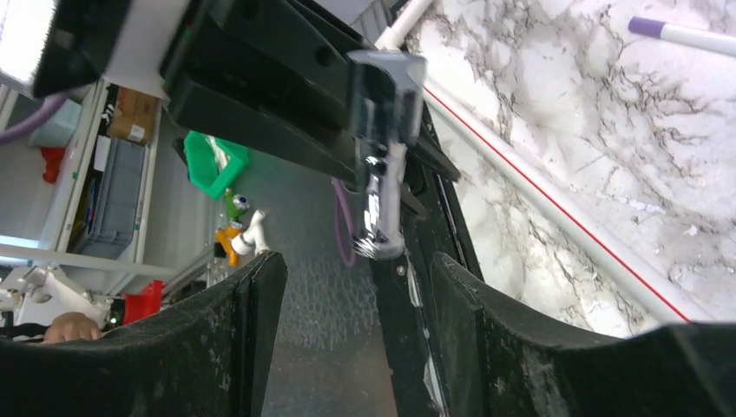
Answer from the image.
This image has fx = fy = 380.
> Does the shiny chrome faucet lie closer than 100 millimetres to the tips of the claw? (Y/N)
Y
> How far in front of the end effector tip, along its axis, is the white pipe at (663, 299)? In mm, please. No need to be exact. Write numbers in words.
Forty-two millimetres
